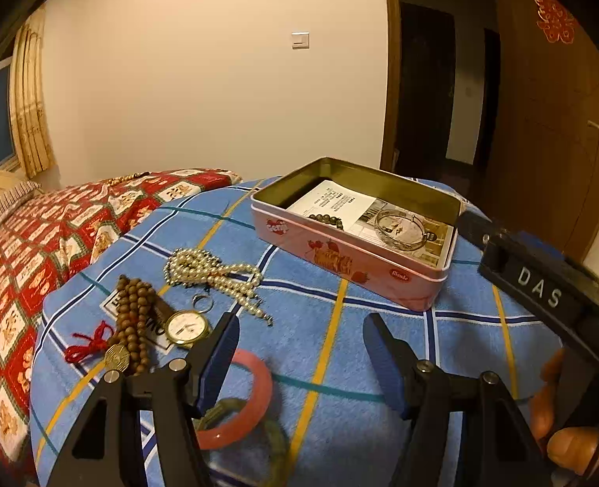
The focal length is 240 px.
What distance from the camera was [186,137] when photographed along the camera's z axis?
1.308 m

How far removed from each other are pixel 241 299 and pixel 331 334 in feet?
0.255

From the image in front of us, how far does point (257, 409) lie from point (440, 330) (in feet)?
0.484

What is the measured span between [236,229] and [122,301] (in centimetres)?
15.4

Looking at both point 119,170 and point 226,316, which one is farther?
point 119,170

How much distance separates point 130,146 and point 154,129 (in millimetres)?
289

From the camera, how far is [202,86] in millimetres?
1104

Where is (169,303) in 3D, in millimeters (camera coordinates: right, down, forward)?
(-116, 53, 189)

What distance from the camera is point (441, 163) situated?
2.516 m

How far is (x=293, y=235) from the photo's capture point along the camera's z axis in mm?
226

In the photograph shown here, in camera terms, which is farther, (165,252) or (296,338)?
(165,252)

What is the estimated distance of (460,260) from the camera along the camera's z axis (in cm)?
22.2

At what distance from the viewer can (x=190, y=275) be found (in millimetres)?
200

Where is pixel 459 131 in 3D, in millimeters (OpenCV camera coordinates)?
(1938, -1391, 2233)

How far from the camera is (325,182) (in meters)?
0.345

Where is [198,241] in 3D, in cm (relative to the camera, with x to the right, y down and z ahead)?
(-11.4, -0.3, 25.7)

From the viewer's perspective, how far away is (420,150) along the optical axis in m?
2.481

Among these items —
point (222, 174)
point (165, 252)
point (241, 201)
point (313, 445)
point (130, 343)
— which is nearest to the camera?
point (313, 445)

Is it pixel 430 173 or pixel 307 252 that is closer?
pixel 307 252

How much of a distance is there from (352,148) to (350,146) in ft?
0.050

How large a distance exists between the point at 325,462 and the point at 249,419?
51 mm

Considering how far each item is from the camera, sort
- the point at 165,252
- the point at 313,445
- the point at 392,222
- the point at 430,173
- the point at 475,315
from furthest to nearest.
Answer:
the point at 430,173 → the point at 392,222 → the point at 165,252 → the point at 475,315 → the point at 313,445

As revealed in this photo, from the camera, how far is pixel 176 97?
45.20 inches
